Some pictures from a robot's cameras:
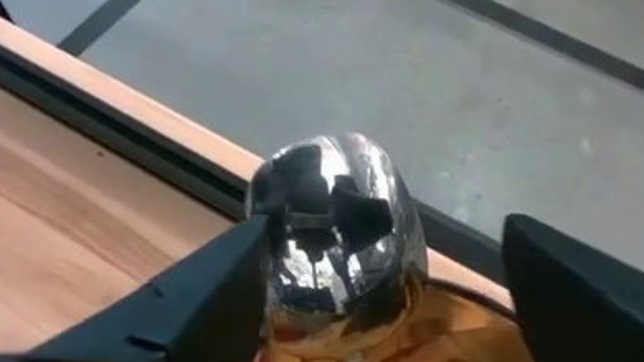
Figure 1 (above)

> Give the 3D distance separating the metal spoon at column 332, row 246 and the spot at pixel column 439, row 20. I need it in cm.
147.0cm
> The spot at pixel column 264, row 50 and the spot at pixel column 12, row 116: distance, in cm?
112.5cm
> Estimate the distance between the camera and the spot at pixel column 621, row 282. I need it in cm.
7.5cm
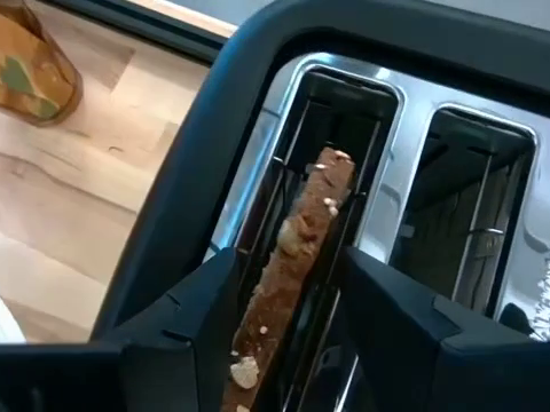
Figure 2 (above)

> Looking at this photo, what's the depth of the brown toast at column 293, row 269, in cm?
10.6cm
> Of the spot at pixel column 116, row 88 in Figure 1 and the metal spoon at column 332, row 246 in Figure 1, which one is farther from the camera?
The spot at pixel column 116, row 88 in Figure 1
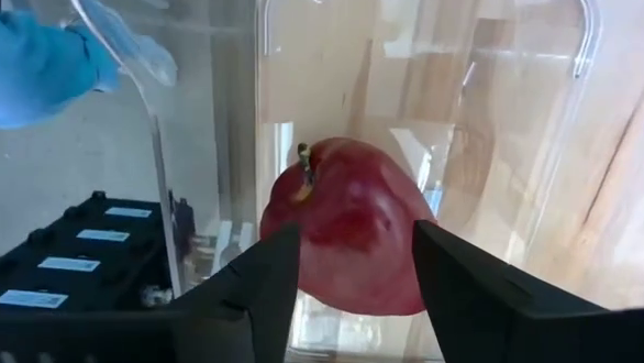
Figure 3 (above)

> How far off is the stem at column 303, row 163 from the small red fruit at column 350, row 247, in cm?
3.8cm
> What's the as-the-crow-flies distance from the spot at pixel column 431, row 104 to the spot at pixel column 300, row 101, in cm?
6.5cm
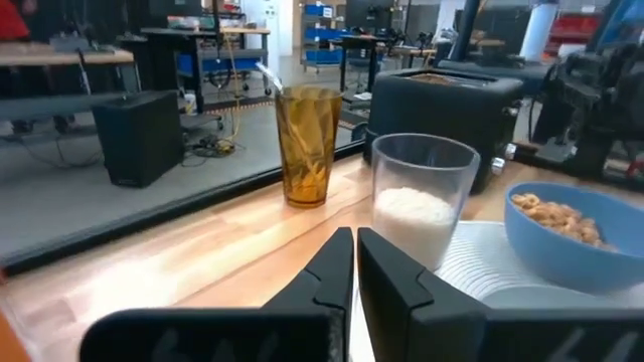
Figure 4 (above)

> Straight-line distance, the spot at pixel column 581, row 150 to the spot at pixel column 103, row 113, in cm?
239.1cm
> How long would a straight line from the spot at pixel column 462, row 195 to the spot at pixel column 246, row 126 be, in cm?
368.0cm
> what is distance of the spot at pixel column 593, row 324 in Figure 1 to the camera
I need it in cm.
7.6cm
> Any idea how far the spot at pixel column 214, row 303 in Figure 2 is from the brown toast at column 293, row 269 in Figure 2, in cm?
3.8cm
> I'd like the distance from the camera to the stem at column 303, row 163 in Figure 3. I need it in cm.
14.3cm
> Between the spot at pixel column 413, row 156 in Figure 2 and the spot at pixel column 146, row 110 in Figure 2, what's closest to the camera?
The spot at pixel column 413, row 156 in Figure 2
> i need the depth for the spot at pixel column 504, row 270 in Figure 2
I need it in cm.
10.5cm
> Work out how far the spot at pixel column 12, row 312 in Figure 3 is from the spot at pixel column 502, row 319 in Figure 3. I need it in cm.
31.0cm
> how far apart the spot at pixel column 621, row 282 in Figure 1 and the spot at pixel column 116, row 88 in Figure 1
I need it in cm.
32.0cm
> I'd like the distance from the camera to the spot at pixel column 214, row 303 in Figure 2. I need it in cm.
7.2cm
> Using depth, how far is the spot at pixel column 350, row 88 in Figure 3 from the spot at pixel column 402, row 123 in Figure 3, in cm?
3.2cm
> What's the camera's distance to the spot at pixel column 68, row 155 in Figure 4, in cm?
269.6cm
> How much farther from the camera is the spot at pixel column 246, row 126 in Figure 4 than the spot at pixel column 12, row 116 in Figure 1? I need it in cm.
338.9cm
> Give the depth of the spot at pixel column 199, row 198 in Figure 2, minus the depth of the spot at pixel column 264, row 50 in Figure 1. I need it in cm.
-131.5cm
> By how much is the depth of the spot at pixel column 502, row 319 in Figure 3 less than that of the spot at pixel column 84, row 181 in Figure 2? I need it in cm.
22.2cm
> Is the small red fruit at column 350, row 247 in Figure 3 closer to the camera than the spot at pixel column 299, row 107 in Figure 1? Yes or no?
Yes
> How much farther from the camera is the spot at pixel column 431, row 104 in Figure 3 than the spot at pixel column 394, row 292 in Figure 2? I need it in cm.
9.7cm
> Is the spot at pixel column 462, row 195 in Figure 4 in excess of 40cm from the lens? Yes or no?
No
